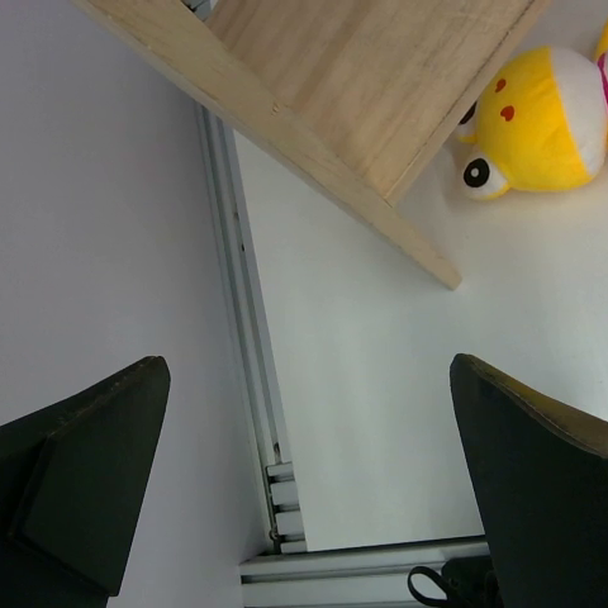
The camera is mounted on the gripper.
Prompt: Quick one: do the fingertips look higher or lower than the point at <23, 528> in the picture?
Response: higher

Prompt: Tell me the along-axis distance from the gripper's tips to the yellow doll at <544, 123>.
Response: around 24.9 centimetres

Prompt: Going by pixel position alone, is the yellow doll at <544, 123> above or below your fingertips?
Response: above

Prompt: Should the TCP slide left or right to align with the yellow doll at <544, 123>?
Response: right

